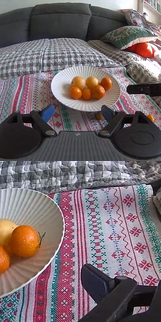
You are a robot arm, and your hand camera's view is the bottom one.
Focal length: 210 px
Input: Is it the point at (59, 313) or the white ribbed bowl located at (20, 207) that's closer to the camera?
Output: The point at (59, 313).
Input: how far away is the point at (20, 233) from the camera in this shot
Output: That's 227 mm.
Input: what depth is the point at (69, 314) at
Output: That's 213 mm.
Input: please estimate depth for the point at (156, 315)
Output: It's roughly 68 mm from the lens.
Input: If you measured straight from the white ribbed bowl located at (20, 207) to the point at (69, 314) with a ruler, what would you get?
Output: Somewhere around 181 mm.
Input: Where along the depth axis is the point at (76, 187), counting from the camera?
Output: Approximately 342 mm.
